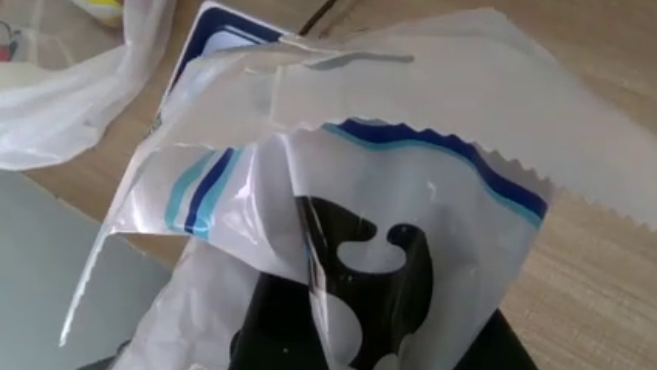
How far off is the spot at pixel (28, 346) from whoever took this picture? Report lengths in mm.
1168 mm

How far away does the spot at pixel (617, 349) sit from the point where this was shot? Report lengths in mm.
318 mm

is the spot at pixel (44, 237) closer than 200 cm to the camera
yes

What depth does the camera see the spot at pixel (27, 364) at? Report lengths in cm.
115.9 cm

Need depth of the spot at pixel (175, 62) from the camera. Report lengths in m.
0.408 m

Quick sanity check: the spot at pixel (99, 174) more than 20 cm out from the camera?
yes

